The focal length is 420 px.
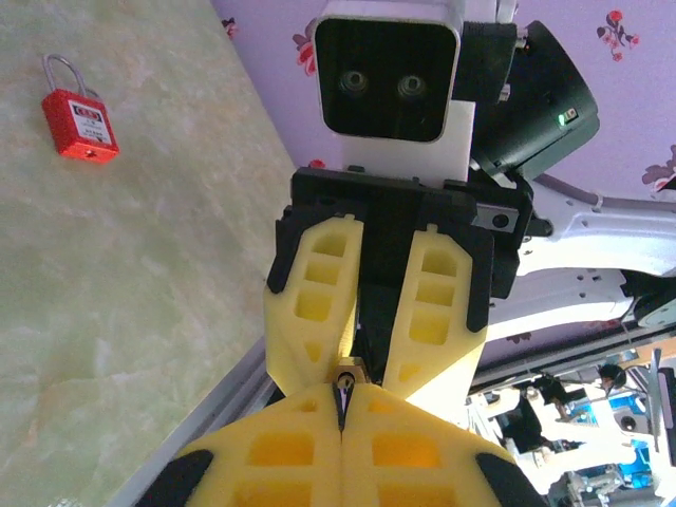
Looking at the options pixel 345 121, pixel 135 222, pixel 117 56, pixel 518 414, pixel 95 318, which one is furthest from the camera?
pixel 518 414

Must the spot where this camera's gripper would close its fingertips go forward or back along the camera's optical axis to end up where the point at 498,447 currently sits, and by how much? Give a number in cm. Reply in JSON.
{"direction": "back", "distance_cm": 3.0}

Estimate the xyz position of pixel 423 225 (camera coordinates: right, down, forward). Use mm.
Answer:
(29, -9, 140)

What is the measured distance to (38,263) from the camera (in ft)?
0.832

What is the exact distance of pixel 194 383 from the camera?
32.6cm

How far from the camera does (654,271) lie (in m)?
0.346

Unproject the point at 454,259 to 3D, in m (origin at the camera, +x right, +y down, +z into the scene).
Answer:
(0.036, 0.002, 0.128)

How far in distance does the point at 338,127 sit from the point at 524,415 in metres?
1.402

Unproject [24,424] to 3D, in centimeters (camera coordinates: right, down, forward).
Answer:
(-16.3, 8.9, 21.4)

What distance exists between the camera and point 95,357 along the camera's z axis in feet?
0.861

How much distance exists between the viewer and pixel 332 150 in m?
0.751

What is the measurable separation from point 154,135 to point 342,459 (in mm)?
417

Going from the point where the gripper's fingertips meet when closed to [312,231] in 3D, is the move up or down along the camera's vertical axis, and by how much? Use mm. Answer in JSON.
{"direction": "up", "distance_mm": 37}

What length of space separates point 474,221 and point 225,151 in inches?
16.75

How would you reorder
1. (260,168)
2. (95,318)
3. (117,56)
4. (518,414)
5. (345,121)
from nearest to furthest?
1. (345,121)
2. (95,318)
3. (117,56)
4. (260,168)
5. (518,414)

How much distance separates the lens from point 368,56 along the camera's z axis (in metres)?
0.121

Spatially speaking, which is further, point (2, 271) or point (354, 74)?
point (2, 271)

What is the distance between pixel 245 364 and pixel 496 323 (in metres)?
0.236

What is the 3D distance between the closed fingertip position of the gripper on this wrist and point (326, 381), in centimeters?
1.2

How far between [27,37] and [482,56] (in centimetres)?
35.8

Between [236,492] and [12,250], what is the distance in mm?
260

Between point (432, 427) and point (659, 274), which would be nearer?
point (432, 427)

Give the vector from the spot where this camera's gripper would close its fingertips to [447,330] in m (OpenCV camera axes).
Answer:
(0.029, -0.008, 0.020)

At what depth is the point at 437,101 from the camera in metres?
0.128

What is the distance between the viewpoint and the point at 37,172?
277mm

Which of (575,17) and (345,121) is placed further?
(575,17)

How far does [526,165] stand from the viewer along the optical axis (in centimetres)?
23.8
